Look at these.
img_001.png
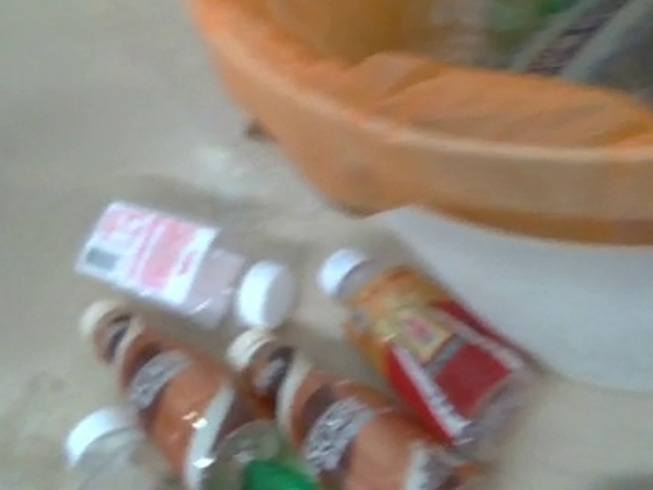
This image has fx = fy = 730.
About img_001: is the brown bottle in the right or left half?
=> left
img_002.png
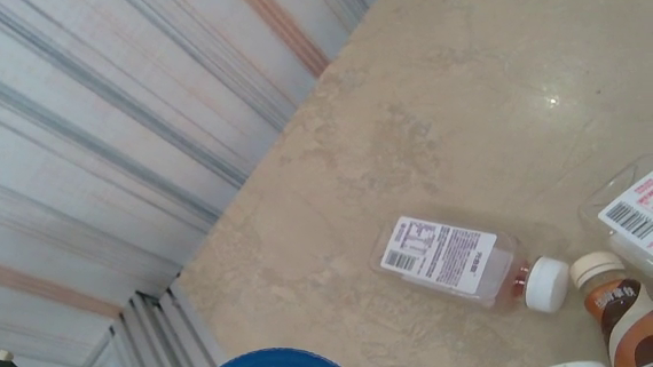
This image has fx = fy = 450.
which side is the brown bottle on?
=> right
